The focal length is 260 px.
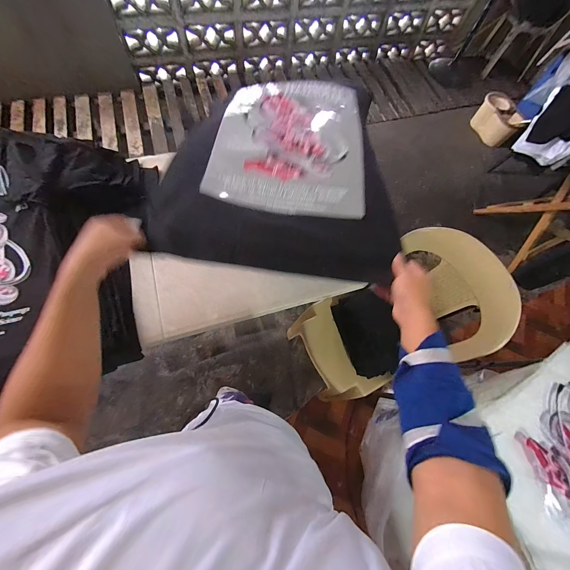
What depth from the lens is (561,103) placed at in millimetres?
1185

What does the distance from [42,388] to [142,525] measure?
0.897 ft

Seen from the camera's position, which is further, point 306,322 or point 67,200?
point 306,322

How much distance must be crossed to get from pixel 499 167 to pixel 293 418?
2.574 meters

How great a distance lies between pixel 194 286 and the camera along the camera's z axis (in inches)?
28.45

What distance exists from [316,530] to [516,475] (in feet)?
2.369

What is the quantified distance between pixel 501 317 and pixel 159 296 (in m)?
1.000

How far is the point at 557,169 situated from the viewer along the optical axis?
6.053ft

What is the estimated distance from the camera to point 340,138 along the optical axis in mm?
619

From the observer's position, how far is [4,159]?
678 millimetres

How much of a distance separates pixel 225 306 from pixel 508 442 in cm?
82.3

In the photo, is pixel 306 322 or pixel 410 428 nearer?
pixel 410 428

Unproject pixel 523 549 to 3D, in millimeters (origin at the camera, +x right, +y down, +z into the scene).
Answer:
(543, 603, 584)

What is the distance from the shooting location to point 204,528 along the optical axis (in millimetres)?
181

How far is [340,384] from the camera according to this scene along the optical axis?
994mm

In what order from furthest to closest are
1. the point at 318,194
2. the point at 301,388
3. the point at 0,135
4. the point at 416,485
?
1. the point at 301,388
2. the point at 0,135
3. the point at 318,194
4. the point at 416,485

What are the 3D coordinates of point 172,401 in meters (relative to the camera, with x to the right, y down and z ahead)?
(-0.586, 0.607, 1.337)

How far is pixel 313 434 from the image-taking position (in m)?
1.407

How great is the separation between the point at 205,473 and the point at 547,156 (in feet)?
6.309

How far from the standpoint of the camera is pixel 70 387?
1.182 feet

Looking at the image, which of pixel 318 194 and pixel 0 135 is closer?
pixel 318 194

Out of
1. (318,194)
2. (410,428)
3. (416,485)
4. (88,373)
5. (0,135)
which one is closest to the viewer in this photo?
(416,485)

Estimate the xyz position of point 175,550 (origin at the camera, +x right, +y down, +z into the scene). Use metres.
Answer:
(-0.070, 0.169, 0.163)
